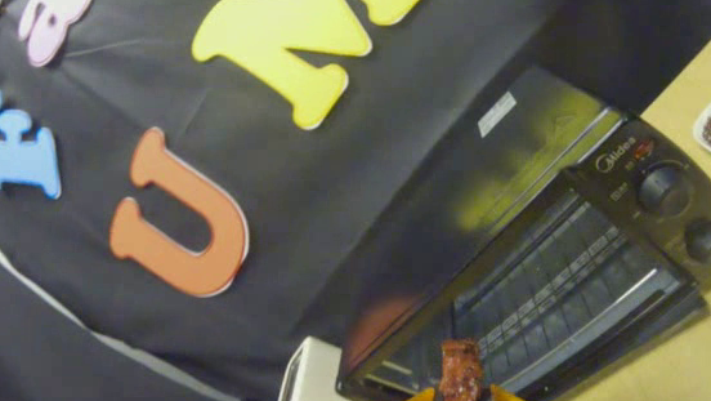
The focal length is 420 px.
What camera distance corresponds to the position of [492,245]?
242mm

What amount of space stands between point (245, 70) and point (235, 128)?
11.0 cm

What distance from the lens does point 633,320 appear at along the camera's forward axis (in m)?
0.266

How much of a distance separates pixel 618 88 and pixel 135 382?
3.967 ft

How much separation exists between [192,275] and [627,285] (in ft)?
2.419

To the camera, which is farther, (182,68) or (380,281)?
(182,68)

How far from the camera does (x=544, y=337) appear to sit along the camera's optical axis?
33.9 cm

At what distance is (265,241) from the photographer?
2.389 feet

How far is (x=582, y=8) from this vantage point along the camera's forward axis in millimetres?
503

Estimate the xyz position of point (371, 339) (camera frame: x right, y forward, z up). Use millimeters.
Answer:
(9, 314, -126)

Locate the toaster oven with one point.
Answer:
(530, 248)

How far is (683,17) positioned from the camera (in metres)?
0.461

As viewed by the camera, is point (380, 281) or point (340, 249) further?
point (340, 249)

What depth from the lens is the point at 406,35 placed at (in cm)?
58.0

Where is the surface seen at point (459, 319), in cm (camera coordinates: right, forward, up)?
(12.5, 49.0, -17.1)

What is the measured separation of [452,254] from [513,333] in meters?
0.174

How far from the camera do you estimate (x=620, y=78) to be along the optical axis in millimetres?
533

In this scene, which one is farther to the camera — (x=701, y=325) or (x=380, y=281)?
(x=380, y=281)
